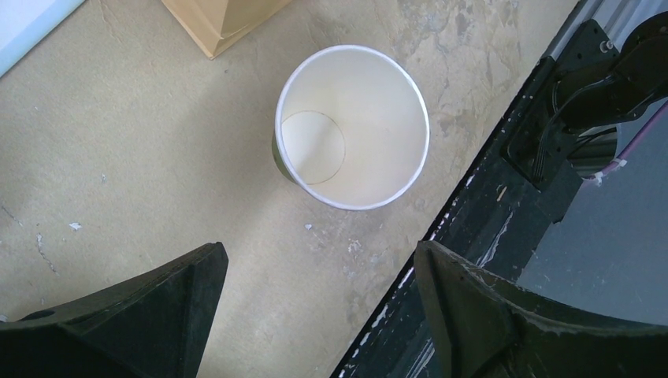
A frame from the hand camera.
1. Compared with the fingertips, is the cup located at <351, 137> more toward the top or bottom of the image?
top
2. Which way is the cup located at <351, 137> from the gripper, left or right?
right
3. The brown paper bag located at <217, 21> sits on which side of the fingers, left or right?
left
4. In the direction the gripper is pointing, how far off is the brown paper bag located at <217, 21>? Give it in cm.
12.1
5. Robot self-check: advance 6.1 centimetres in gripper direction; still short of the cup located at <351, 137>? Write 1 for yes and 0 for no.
1
